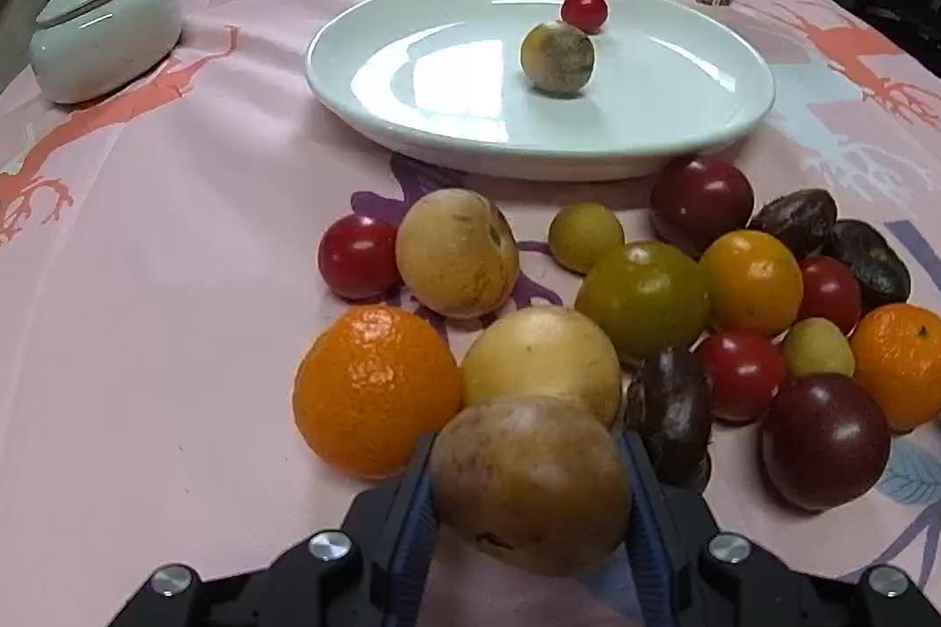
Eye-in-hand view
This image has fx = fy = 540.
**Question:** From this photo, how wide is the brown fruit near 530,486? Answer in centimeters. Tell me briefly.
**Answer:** Edge to edge, the brown fruit near 530,486 spans 3.6 centimetres.

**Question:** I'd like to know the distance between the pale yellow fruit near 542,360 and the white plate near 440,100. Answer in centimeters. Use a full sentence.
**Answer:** The distance from the pale yellow fruit near 542,360 to the white plate is 18.3 centimetres.

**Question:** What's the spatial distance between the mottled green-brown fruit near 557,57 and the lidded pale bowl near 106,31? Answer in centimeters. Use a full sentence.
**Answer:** Measured in 3D, the distance from the mottled green-brown fruit near 557,57 to the lidded pale bowl is 32.5 centimetres.

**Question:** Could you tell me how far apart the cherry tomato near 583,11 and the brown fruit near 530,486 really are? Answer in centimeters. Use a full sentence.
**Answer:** Going straight from the cherry tomato to the brown fruit near 530,486 covers 33.0 centimetres.

